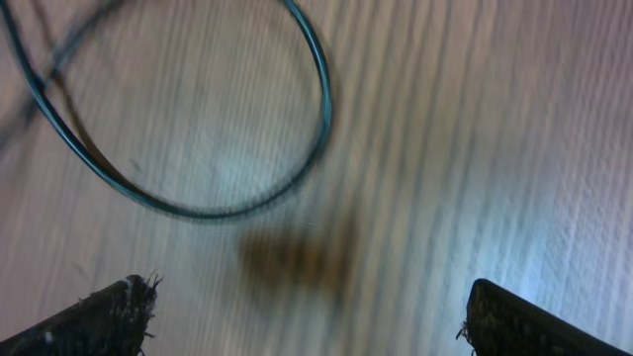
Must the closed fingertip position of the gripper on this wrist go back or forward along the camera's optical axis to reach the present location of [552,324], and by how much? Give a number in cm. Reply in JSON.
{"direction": "back", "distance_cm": 2.9}

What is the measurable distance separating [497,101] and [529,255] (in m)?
0.075

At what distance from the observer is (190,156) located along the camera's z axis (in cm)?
16.1

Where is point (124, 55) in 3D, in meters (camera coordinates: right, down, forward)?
(-0.098, -0.062, 0.164)

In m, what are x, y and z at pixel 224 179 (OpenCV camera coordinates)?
(-0.045, 0.002, 0.160)

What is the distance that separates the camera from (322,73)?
156mm

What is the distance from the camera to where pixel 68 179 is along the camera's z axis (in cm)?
16.5

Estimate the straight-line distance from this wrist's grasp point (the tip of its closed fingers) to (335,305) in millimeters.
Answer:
69

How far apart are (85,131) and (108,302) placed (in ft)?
0.407

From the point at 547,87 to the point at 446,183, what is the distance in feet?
0.215

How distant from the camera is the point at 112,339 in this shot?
0.079 m

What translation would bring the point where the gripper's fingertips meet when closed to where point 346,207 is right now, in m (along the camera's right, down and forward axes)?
(0.016, -0.020, 0.062)

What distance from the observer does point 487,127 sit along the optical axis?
0.500 feet

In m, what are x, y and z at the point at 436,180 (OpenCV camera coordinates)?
(0.059, 0.002, 0.154)

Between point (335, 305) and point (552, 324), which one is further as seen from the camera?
point (335, 305)

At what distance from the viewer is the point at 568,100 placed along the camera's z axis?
0.492 ft

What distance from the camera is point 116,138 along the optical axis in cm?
16.4

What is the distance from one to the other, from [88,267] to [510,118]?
22.4 centimetres

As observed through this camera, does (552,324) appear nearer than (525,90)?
Yes

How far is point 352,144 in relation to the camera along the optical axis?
0.513ft

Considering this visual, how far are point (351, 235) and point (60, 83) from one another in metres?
0.170

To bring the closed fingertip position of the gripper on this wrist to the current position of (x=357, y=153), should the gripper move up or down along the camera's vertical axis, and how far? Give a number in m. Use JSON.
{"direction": "up", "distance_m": 0.046}

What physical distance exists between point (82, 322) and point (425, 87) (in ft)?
0.505

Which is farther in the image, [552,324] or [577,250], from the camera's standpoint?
[577,250]

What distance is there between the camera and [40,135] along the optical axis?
6.55 inches
